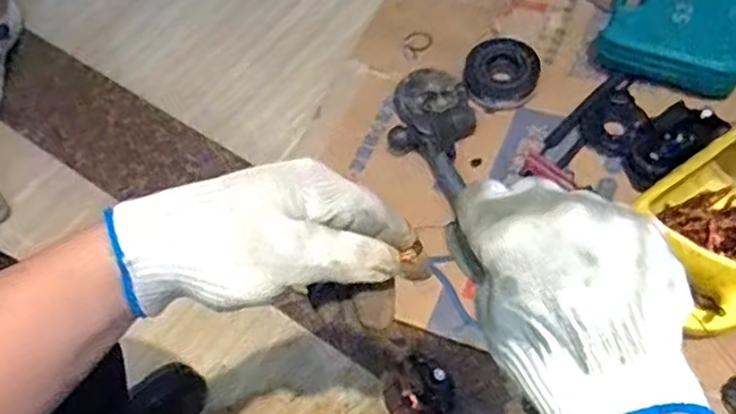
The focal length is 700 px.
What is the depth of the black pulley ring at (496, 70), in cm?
97.8
